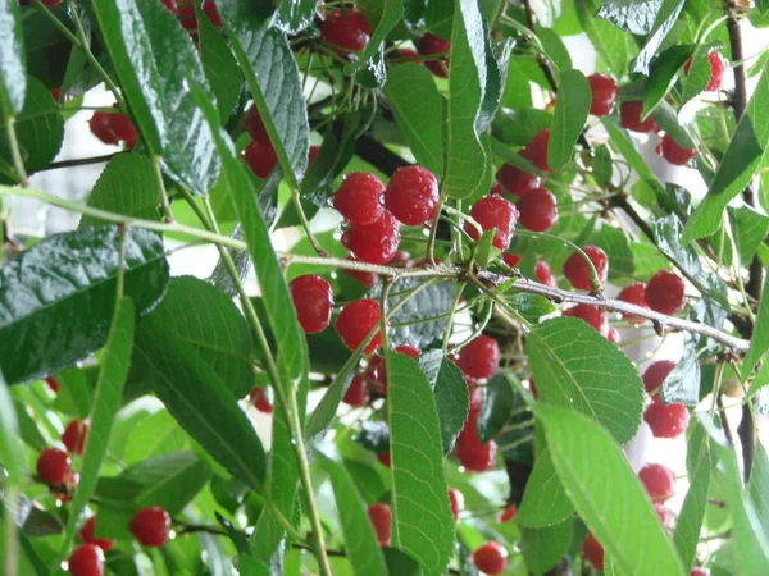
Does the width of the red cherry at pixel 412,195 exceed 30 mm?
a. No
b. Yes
a
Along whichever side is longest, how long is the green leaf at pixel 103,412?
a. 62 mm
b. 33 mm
a
